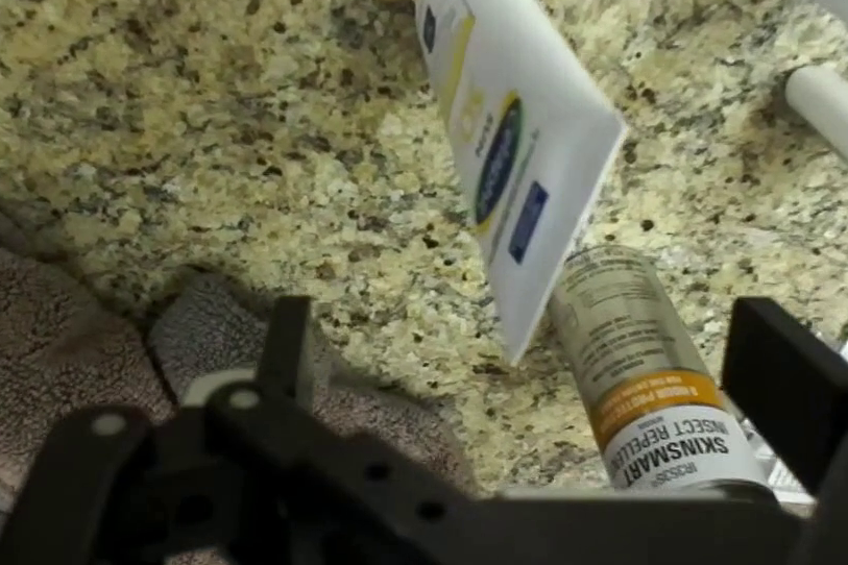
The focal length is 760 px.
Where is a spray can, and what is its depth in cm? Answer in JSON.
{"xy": [640, 374], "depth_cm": 29.6}
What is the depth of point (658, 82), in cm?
30.1
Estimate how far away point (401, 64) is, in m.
0.286
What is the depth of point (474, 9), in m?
0.193
